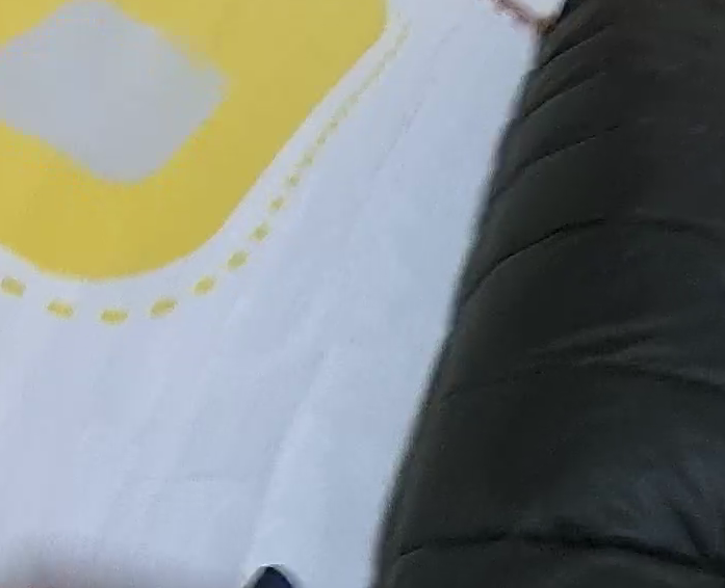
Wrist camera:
Q1. Out of the bedsheet at pixel (x=1, y=401) and the spot at pixel (x=346, y=427), which is closer in?
A1. The bedsheet at pixel (x=1, y=401).

Q2. How far off is the spot at pixel (x=446, y=124) from whoever took this picture?
A2. 25.0cm.

Q3. Need to know if the spot at pixel (x=340, y=292) is further from the camera than the spot at pixel (x=458, y=72).
A3. No.

Q4. Identify the one closer to the camera: the spot at pixel (x=315, y=95) or the spot at pixel (x=176, y=505).
A4. The spot at pixel (x=176, y=505).

Q5. How far off is the spot at pixel (x=303, y=351) from whoever took this picture?
A5. 16.8cm.

Q6. The bedsheet at pixel (x=1, y=401) and the spot at pixel (x=458, y=72): distance?
A6. 22.5cm.

